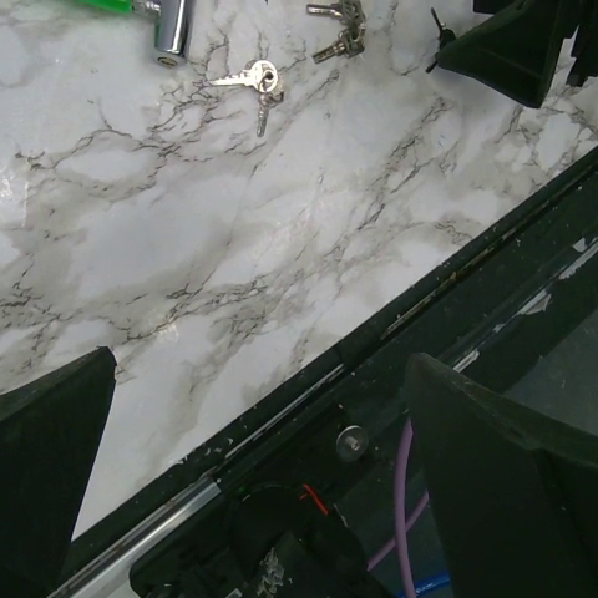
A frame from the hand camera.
Prompt: For the key @ x=349, y=44, what's the left/right correction for the gripper?
Response: Around 2.2 inches right.

Prompt: What's the approach-axis offset to the key @ x=349, y=44 from the fingertips?
Response: 10.9 inches or so.

